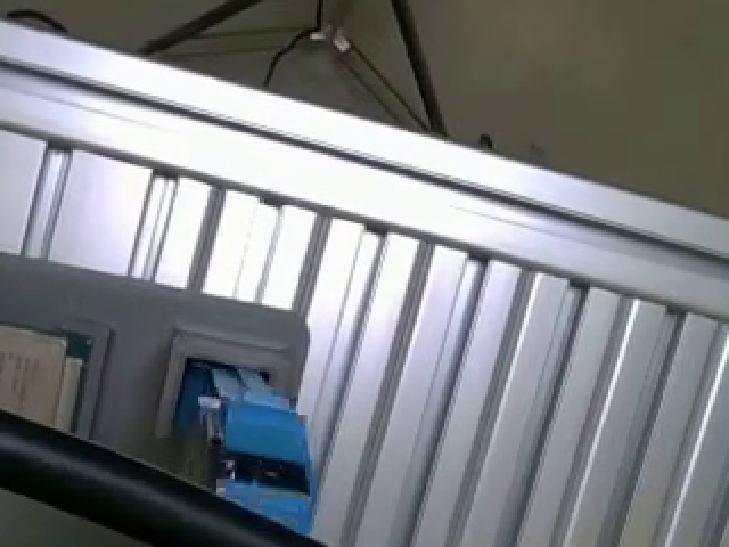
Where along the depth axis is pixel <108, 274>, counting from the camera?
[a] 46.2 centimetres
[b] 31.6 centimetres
[b]
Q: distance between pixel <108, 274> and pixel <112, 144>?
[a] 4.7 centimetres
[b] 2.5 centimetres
[a]
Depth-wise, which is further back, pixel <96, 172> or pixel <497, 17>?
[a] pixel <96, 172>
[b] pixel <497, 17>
[b]
